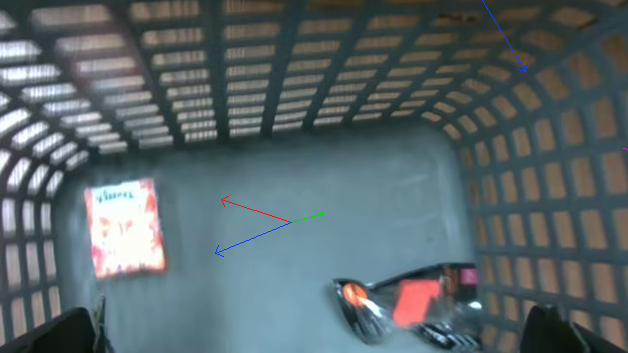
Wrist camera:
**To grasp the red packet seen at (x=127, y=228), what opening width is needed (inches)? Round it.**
2 inches

